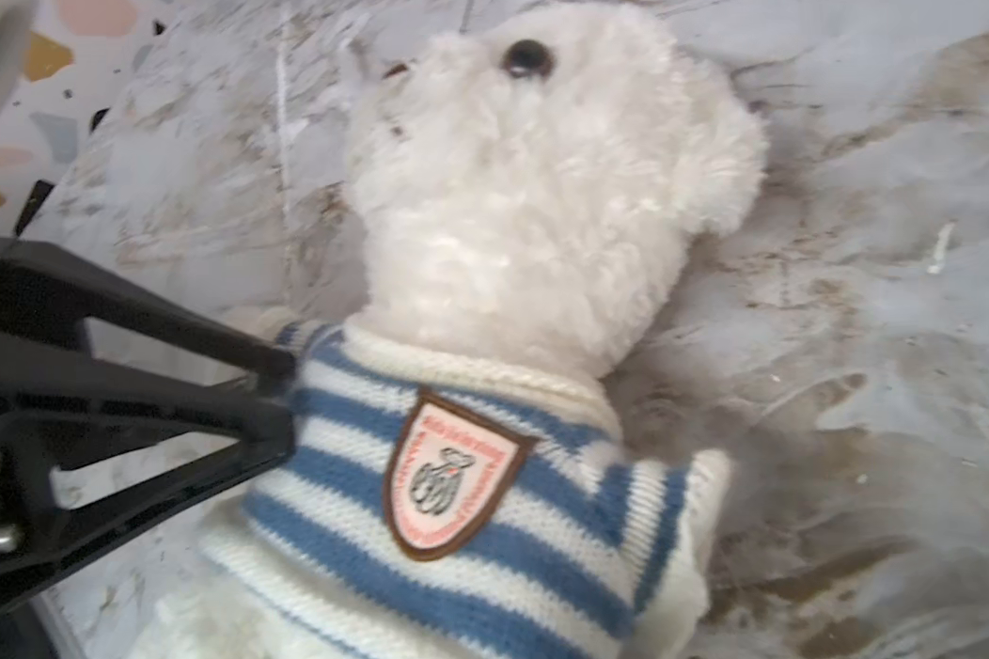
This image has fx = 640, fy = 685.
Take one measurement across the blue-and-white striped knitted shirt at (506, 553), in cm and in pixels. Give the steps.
Physical size ≈ 11.2 cm
Edges: (293, 457), (688, 635)
Size in pixels = √((688 − 293)² + (635 − 457)²) = 433 px
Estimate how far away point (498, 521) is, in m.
0.144
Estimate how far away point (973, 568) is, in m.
0.172
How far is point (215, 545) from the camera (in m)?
0.172
